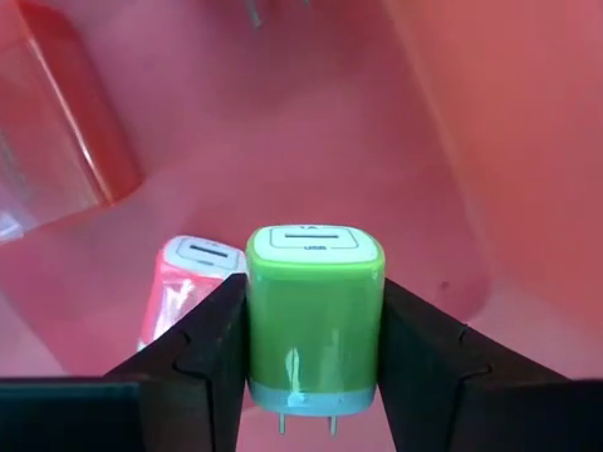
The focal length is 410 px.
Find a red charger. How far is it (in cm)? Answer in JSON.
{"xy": [19, 119], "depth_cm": 10.3}
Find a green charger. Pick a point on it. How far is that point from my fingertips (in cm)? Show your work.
Where the fingertips would meet: at (304, 301), depth: about 11.0 cm
Green charger: at (313, 315), depth: about 7.9 cm
Ahead = object depth - fingertip depth = 7.9 - 11.0 = -3.1 cm
Right of the fingertips: about -0.1 cm
Down from the fingertips: about -0.2 cm
Distance = sqrt(ahead^2 + right^2 + down^2) = sqrt((-3.1)^2 + (-0.1)^2 + (-0.2)^2) = 3.1 cm
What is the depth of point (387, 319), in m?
0.085
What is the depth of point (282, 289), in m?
0.079
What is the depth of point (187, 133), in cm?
12.9
